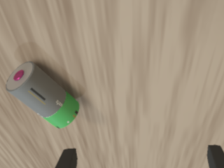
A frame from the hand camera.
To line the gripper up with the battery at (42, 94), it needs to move 66 millimetres left.
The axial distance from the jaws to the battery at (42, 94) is 111 millimetres.
